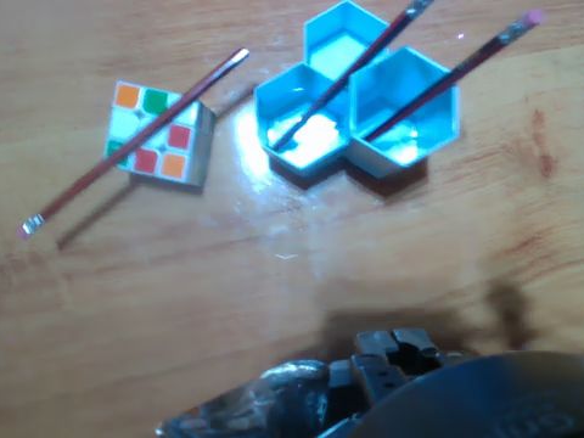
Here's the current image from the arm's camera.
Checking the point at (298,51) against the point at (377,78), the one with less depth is the point at (377,78).
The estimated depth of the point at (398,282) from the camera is 0.407 m.
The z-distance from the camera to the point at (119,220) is 0.415 m.
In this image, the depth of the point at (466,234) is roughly 0.405 m.
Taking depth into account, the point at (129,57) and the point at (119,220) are 0.122 m apart.
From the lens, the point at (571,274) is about 0.402 m away.
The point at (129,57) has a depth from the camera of 0.415 m.
